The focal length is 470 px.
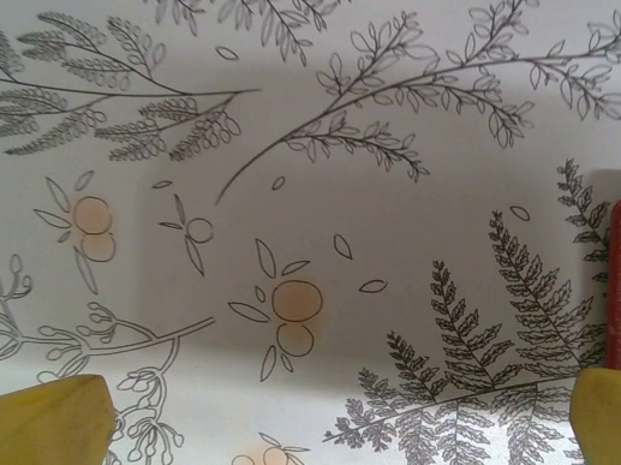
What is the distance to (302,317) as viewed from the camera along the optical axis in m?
0.119

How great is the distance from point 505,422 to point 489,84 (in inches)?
3.24

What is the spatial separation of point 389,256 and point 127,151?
0.234ft

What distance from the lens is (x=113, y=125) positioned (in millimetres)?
121

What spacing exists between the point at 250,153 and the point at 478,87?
5.7 centimetres

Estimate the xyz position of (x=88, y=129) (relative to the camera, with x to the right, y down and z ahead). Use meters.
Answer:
(-0.057, -0.027, 0.122)

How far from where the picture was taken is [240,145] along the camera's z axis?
0.116 meters

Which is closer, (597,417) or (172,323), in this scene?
(597,417)

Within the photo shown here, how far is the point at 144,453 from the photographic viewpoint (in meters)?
0.131

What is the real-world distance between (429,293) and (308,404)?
0.043 meters

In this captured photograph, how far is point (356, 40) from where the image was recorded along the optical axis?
4.28 inches

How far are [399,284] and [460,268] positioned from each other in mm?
15

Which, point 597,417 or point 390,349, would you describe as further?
point 390,349

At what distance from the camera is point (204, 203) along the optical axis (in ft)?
0.392

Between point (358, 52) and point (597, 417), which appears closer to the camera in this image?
point (597, 417)

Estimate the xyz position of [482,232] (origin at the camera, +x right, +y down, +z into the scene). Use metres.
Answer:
(0.041, 0.000, 0.110)

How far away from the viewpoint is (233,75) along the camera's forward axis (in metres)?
0.114

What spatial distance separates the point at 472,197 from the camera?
10.9 cm

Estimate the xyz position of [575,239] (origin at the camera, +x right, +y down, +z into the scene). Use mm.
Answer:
(62, 2, 106)

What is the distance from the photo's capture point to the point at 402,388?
0.385ft

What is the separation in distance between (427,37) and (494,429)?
0.317 feet
